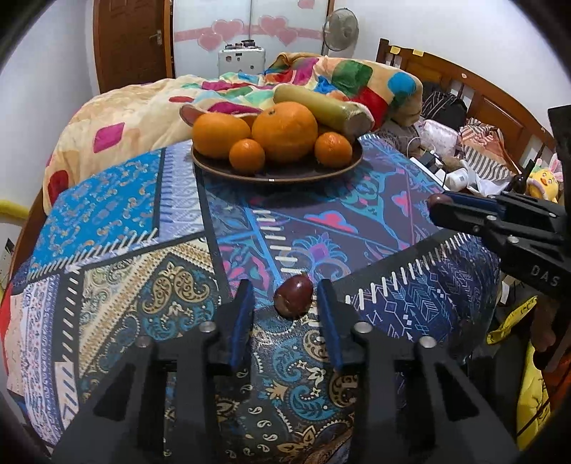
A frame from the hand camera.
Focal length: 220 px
**Point to a dark red fruit.**
(x=293, y=294)

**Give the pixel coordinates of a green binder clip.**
I can't spot any green binder clip.

